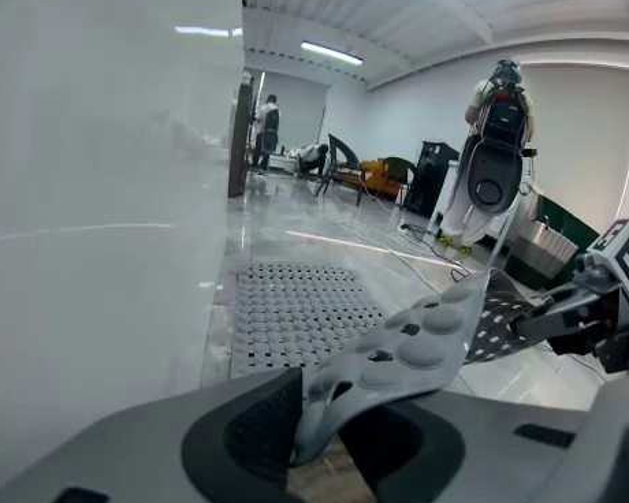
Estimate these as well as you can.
the surface at (255, 157) z-depth: 11.6 ft
camera-nearest of the surface at (312, 312) and the surface at (280, 163): the surface at (312, 312)
more distant of the surface at (360, 334) / the surface at (274, 82): the surface at (274, 82)
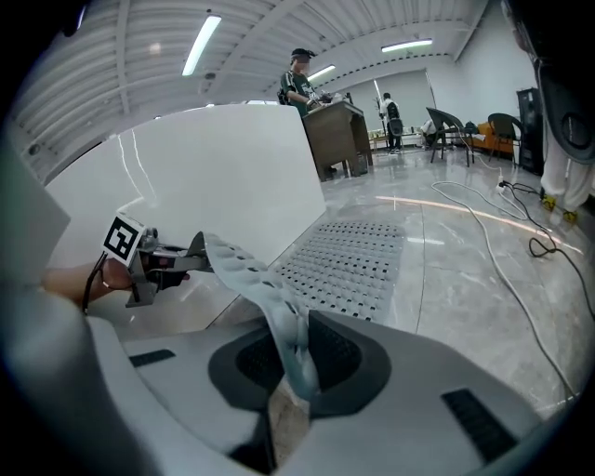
the surface at (430, 225) z-depth: 1.3 ft
camera-nearest of the surface at (402, 217) and the surface at (363, 188): the surface at (402, 217)
more distant of the surface at (214, 177) / the surface at (361, 244): the surface at (361, 244)
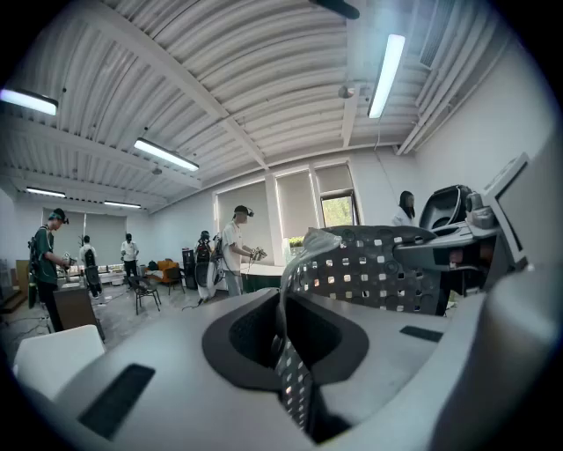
the surface at (372, 136) z-depth: 6.8 ft
camera-nearest of the surface at (181, 273) and the surface at (201, 144): the surface at (201, 144)
more distant of the surface at (270, 140) / the surface at (325, 107): the surface at (270, 140)
